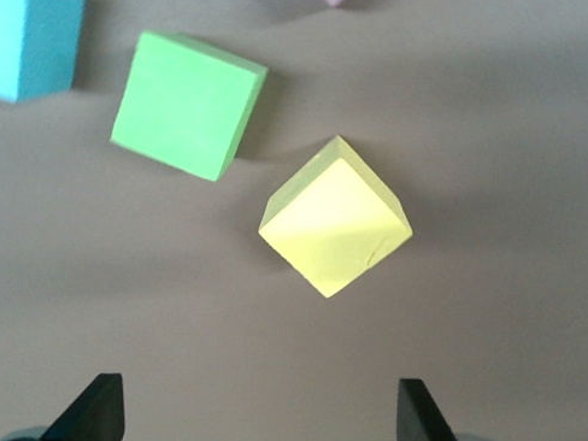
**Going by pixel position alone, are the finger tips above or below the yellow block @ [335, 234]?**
In the shot, the finger tips are below the yellow block @ [335, 234].

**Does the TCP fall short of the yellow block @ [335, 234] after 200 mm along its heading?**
no

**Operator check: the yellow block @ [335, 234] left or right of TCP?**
That's right.

